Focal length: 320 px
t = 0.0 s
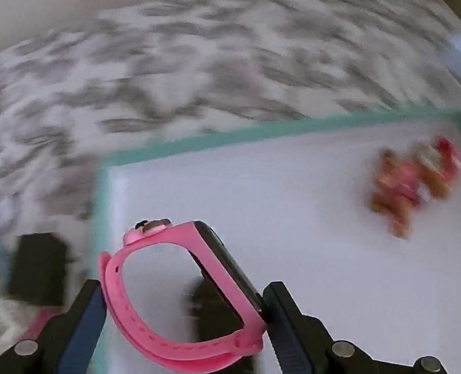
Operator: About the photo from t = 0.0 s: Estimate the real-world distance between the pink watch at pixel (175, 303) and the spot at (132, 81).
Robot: 8.1 inches
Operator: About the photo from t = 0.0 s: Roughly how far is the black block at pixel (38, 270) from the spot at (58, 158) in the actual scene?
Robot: 4.6 inches
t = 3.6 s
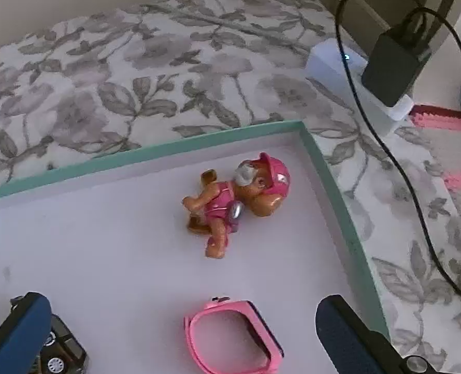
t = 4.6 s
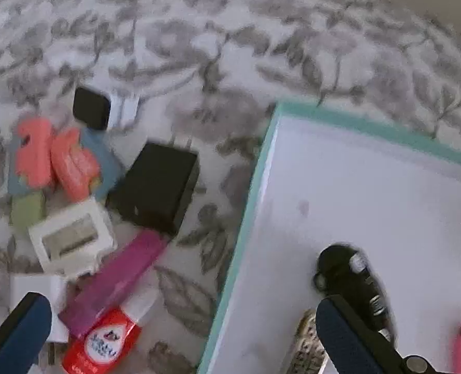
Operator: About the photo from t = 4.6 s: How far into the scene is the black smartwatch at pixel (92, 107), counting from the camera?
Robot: 8.6 inches
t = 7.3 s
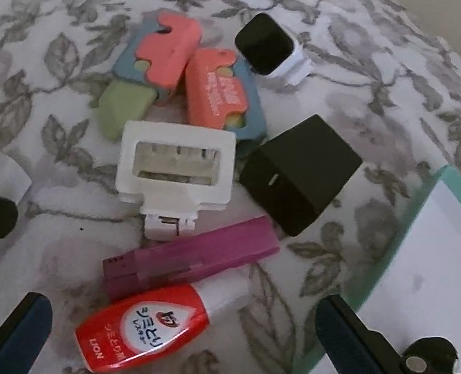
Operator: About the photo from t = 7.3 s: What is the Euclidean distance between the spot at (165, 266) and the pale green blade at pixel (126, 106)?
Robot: 3.5 inches
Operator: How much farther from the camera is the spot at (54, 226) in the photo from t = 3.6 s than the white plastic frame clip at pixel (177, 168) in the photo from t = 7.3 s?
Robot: 3.3 inches
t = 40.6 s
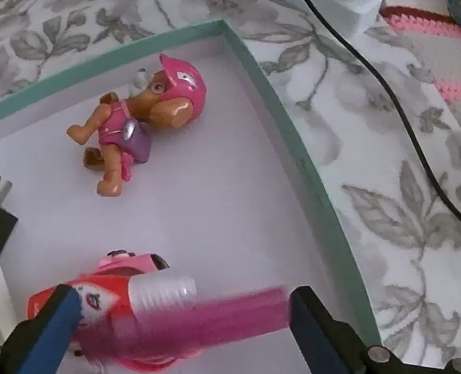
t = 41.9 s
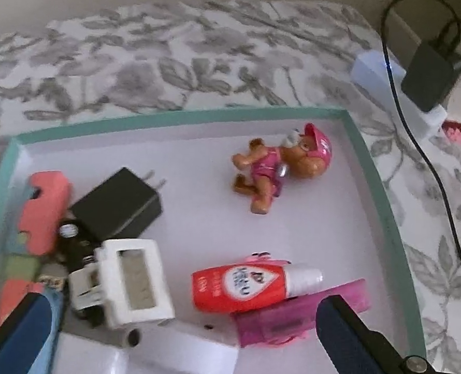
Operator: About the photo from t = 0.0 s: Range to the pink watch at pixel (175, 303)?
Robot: 7.7 inches
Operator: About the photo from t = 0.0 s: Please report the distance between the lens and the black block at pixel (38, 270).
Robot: 7.5 inches
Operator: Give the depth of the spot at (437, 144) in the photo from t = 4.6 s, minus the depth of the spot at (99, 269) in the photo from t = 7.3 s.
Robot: 2.8 inches
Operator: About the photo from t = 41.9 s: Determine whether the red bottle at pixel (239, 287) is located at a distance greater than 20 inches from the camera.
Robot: no
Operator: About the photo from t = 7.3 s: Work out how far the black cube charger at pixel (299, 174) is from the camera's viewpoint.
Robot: 5.6 inches
